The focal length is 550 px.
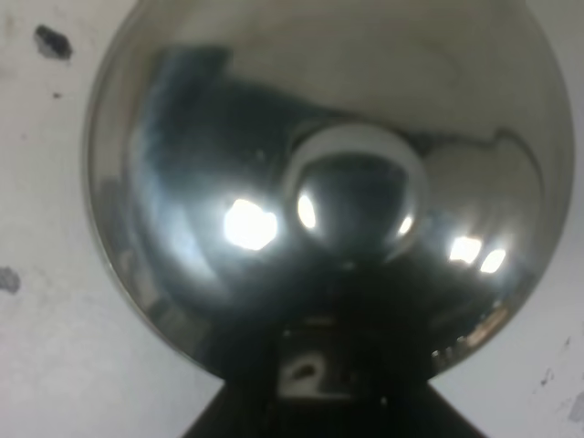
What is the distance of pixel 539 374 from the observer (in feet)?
0.618

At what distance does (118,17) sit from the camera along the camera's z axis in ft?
0.546

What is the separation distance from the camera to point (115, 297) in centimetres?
17.7

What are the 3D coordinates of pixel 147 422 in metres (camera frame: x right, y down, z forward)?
(-0.048, 0.067, 0.184)

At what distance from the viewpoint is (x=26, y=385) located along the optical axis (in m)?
0.181

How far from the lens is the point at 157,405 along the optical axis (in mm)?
184

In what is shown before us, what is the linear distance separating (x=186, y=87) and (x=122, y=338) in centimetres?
8.2

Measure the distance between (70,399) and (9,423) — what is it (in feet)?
0.071

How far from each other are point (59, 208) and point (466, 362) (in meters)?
0.139

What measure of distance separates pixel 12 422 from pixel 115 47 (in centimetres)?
12.4

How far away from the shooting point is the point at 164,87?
0.160 metres

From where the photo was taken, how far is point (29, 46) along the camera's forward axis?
0.167 m

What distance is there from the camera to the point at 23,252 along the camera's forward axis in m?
0.175

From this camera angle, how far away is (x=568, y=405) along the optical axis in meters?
0.190

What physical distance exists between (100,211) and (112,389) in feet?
0.193

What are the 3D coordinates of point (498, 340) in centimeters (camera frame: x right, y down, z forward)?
(6.8, 4.0, 18.5)

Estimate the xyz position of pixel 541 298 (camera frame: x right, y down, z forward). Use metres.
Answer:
(0.081, 0.026, 0.184)

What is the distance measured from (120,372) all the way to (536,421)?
5.50 inches
